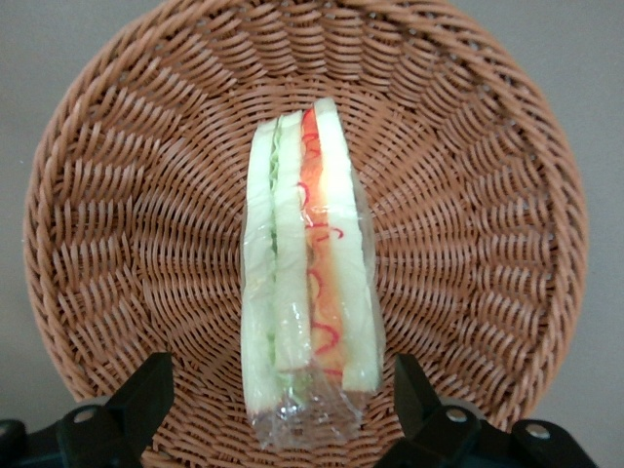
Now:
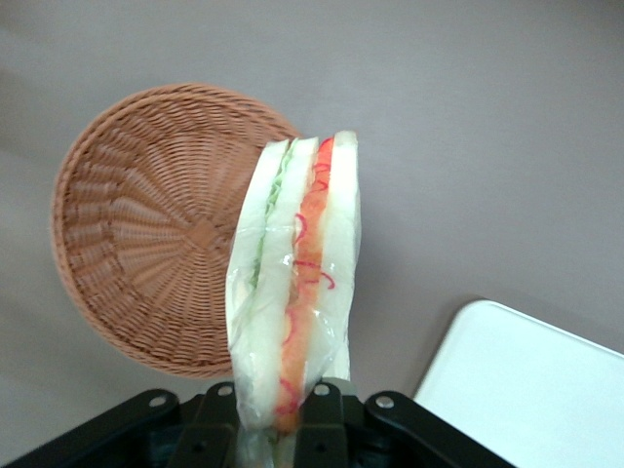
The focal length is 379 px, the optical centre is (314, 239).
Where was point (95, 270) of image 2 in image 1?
[103, 319]
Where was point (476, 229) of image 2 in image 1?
out of view
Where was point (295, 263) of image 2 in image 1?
moved
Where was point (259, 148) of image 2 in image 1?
[408, 109]
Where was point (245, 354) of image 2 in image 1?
moved
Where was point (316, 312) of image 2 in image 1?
moved
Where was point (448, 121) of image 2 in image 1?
out of view
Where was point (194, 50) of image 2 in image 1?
out of view
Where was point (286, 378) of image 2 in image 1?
moved
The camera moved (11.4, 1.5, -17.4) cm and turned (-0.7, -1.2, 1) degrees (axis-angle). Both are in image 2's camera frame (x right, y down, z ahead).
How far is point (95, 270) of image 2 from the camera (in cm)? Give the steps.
Match in image 1: (103, 319)
Lens distortion: small
Without the rotation = (103, 319) rotated by (0.7, 1.2, -1) degrees = (115, 317)
Disparity in y = 317 - 270 = 47 px
Pixels from centre = 317 - 239 = 78 px
Depth = (focal length · move down - pixels from centre · move ahead) / disparity = (379 · 1.5 - 78 · (-17.4)) / 47 = (568.5 - (-1357.2)) / 47 = 1925.7 / 47 = 41.0 cm
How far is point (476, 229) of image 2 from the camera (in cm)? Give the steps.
Match in image 1: out of view, so can't triangulate
Depth by eye ≈ 40.7 cm
